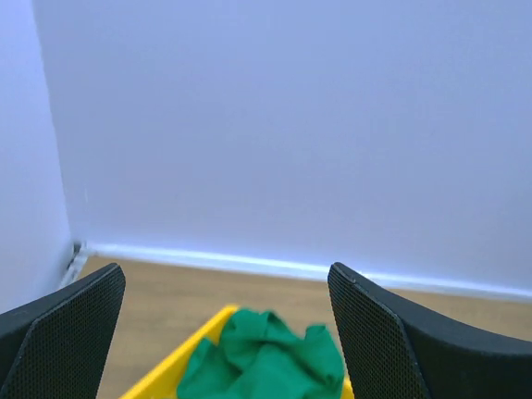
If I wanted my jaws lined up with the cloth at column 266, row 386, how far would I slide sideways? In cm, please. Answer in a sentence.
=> I need to move sideways to line up with the cloth at column 266, row 386, and the move is 4 centimeters right.
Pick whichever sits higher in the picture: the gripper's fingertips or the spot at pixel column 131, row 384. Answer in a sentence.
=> In the picture, the gripper's fingertips appear higher than the spot at pixel column 131, row 384.
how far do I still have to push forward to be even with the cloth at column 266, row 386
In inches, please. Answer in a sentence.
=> Moving straight along its axis, the tool tip reaches the level of the cloth at column 266, row 386 after 2 inches.
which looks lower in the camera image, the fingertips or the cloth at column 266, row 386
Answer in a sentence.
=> The cloth at column 266, row 386 is lower in the camera image.
